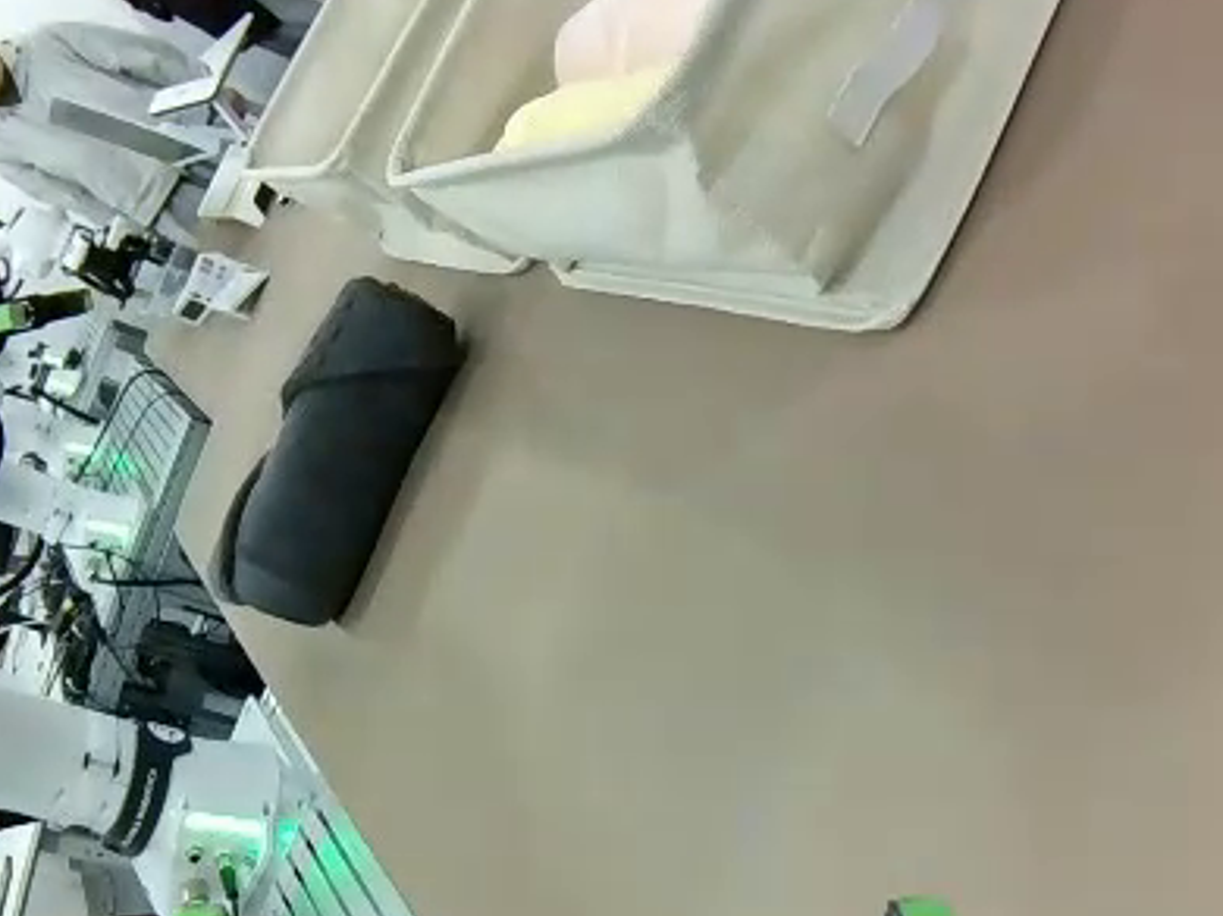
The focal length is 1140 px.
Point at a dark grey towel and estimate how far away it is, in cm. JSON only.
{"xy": [340, 453], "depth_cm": 64.8}
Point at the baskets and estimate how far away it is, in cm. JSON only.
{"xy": [807, 152], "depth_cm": 34.8}
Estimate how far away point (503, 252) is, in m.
0.637
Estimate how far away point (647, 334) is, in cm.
51.8
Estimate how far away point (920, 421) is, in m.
0.370
